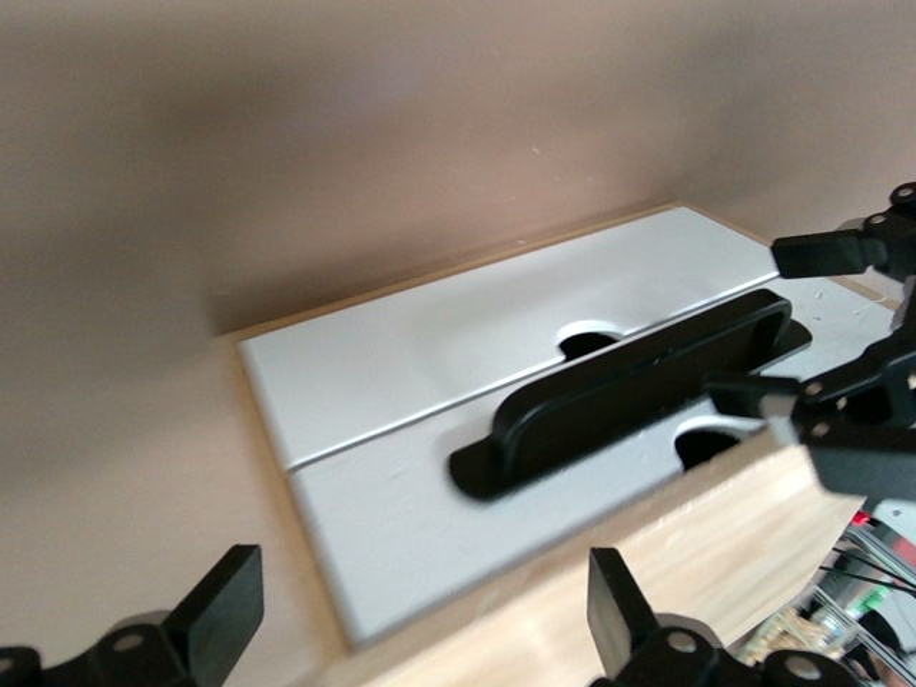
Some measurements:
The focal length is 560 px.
What's the lateral misalignment of the handle relative to the jaws?
(A) 0.08 metres to the right (B) 0.08 metres to the left
A
How much up-down offset separates the handle from the TCP's approach line in the tool frame?
(A) 0.04 metres down (B) 0.04 metres up
B
